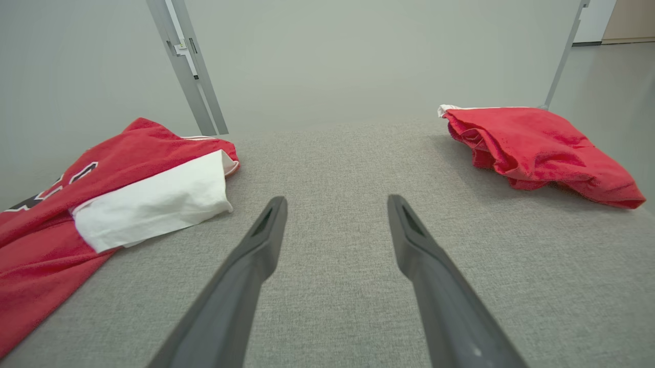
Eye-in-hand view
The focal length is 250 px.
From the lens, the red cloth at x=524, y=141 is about 234 millimetres away.
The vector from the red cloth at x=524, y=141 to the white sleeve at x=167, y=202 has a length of 339 millimetres.
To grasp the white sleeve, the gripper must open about 56 millimetres.
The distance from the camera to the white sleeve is 228 millimetres.
